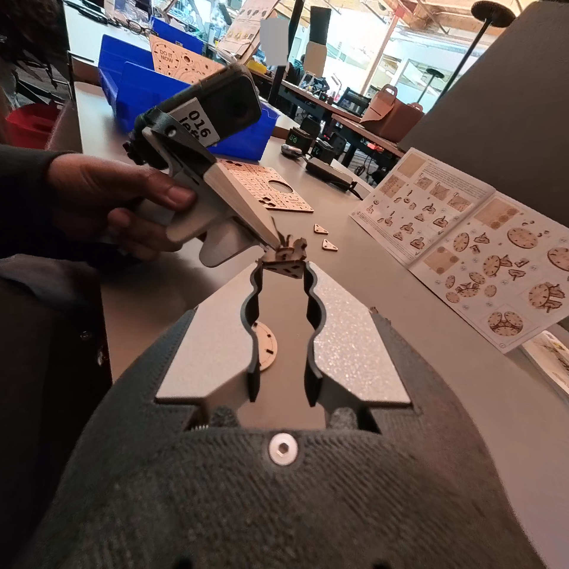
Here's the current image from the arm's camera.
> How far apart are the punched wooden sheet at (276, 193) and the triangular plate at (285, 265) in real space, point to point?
35.3 centimeters
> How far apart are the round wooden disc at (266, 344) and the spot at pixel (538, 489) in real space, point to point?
26.2 centimeters
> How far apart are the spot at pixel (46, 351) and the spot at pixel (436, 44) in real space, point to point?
720.1 centimeters
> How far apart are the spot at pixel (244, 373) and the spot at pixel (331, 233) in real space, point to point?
38.6 centimeters
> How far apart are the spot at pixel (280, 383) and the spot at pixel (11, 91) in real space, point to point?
251.4 centimeters
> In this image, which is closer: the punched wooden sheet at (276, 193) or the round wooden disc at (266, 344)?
the round wooden disc
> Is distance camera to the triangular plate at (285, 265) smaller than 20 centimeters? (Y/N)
Y
